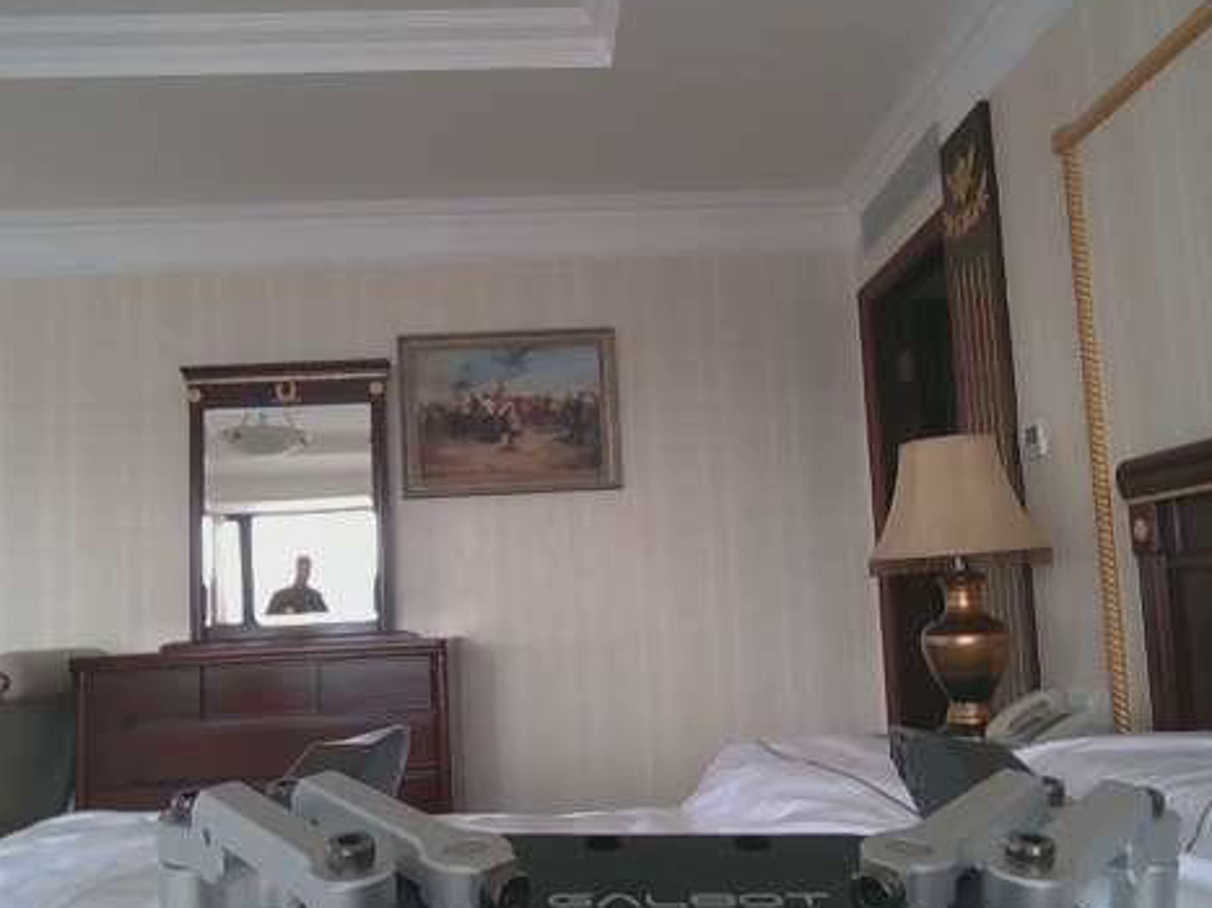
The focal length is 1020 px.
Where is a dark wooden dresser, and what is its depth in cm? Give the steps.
Pixel: (190, 714)
Edge pixels: (79, 723), (447, 723)
Size in the image = 447 − 79 = 368 px
Actual size ≈ 112.9 cm
Distance from the camera = focal length × actual size ÷ size in the image = 1020 × 112.9 ÷ 368 = 312.9 cm
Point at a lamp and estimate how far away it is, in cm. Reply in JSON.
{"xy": [958, 512], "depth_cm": 239.5}
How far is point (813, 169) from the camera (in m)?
3.716
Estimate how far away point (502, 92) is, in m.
3.045
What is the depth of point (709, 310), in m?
3.868
